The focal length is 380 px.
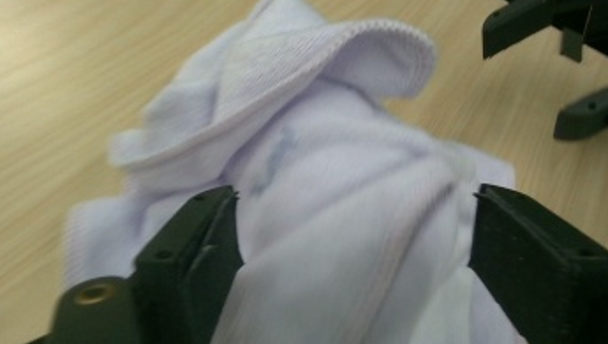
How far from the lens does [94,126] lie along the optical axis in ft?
0.68

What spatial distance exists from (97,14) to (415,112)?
21.6 centimetres

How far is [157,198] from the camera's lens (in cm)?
17.9

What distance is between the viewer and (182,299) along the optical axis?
69 millimetres

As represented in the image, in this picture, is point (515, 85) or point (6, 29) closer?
point (6, 29)

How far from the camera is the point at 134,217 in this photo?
17.6 cm

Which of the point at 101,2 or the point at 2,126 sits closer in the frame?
the point at 2,126

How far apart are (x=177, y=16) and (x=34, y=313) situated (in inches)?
7.73

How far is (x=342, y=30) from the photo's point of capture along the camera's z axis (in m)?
0.17

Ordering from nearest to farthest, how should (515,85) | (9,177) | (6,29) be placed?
(9,177) → (6,29) → (515,85)

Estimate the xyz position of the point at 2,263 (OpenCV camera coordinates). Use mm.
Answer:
(-127, 39, 164)

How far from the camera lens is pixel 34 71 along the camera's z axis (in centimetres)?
21.9

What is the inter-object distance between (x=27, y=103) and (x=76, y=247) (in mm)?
94

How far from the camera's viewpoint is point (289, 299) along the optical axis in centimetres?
11.6

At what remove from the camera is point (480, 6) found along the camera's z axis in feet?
1.15

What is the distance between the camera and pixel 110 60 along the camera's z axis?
23.3cm

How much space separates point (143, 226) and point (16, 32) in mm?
152

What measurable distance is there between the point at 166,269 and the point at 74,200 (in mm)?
143

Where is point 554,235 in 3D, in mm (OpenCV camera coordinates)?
(49, 12, 72)

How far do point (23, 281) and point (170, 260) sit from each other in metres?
0.13

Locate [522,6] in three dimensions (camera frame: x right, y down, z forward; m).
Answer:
(0.114, -0.086, 0.197)

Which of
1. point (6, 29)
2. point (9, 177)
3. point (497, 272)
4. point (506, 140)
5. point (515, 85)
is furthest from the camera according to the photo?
point (515, 85)
